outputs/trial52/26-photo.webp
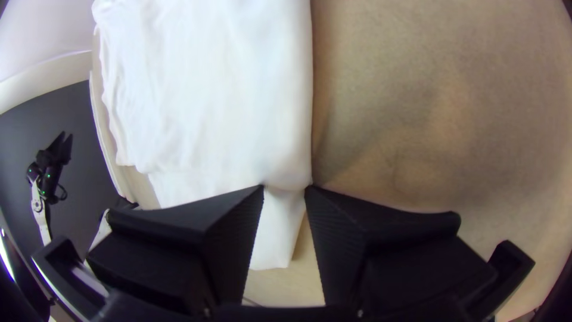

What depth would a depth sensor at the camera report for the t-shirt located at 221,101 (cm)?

12.6 centimeters

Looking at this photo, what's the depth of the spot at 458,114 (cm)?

6.3 centimeters

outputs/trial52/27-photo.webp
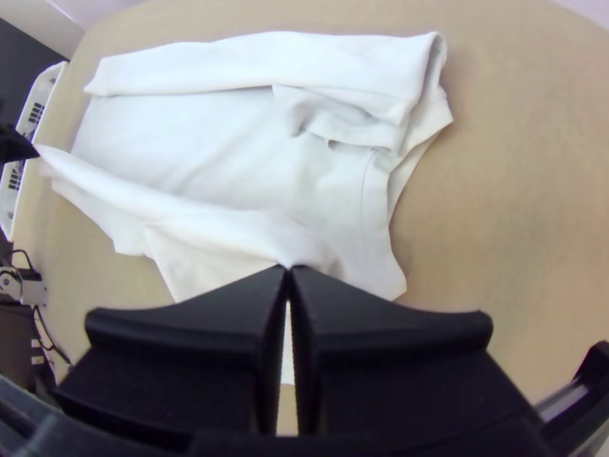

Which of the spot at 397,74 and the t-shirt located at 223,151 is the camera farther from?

The t-shirt located at 223,151

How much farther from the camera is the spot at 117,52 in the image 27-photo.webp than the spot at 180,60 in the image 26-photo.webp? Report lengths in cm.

27.6 centimeters

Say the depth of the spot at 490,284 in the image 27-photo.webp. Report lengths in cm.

21.7 centimeters

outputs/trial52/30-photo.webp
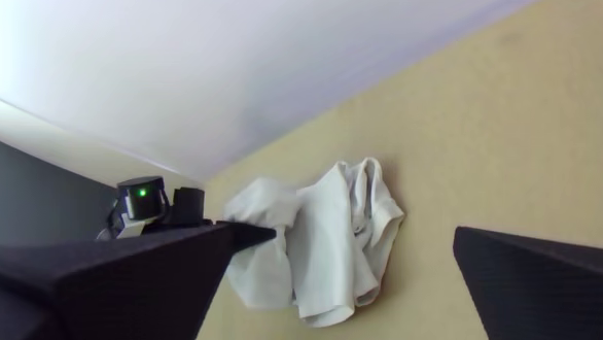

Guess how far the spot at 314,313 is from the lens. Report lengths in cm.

48.2 centimeters

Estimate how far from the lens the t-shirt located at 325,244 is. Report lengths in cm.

49.2 centimeters

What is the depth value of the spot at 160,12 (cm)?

60.8 centimeters

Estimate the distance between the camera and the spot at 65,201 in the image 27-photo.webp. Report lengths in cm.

40.7 centimeters

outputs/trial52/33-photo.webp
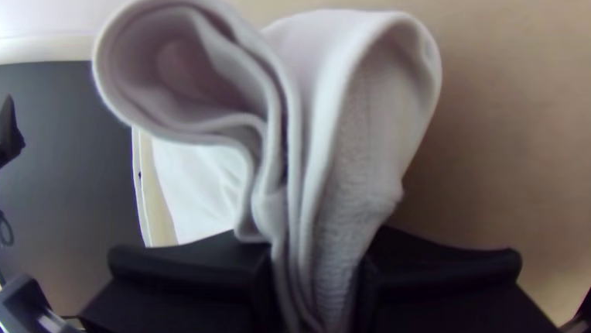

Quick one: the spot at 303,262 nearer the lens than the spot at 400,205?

Yes

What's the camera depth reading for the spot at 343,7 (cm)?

11.3 centimeters

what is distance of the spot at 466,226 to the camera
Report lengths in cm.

8.2 centimeters

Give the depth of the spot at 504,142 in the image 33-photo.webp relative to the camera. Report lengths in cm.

6.9 centimeters

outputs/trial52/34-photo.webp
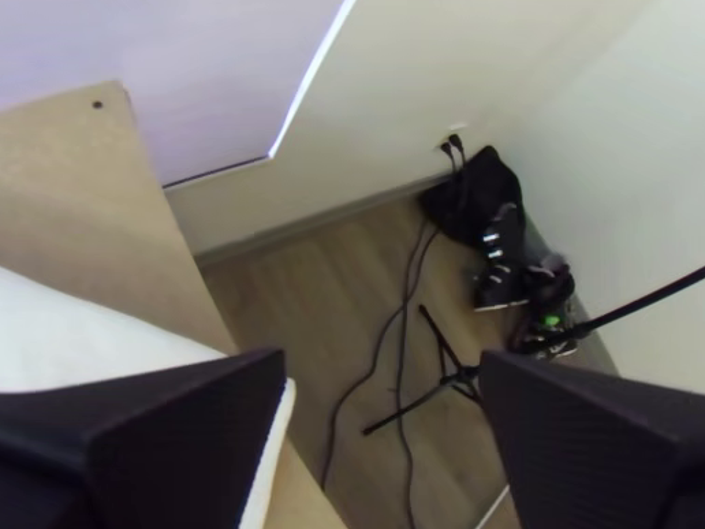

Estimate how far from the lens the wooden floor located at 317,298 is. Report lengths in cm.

124.2 centimeters

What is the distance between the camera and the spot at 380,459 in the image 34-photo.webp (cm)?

113.4 centimeters

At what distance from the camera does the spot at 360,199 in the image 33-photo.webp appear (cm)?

6.3 centimeters

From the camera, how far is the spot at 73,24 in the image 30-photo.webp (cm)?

62.8 centimeters

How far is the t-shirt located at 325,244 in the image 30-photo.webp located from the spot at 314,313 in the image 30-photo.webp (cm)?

10.4 centimeters

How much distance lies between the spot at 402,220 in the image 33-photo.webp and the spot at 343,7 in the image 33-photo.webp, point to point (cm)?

10.5 centimeters

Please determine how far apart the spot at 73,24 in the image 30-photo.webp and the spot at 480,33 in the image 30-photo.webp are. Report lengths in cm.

81.2 centimeters

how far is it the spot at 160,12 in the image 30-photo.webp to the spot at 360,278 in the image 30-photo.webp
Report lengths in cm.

59.5 centimeters

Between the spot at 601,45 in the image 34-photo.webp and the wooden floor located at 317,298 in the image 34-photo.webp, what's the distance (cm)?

104.0 centimeters

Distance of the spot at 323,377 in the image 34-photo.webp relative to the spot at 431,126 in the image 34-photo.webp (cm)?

66.6 centimeters

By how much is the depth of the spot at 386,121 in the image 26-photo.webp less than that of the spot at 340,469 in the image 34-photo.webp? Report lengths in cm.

100.6 centimeters

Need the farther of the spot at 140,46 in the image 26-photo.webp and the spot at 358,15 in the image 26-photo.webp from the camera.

The spot at 140,46 in the image 26-photo.webp

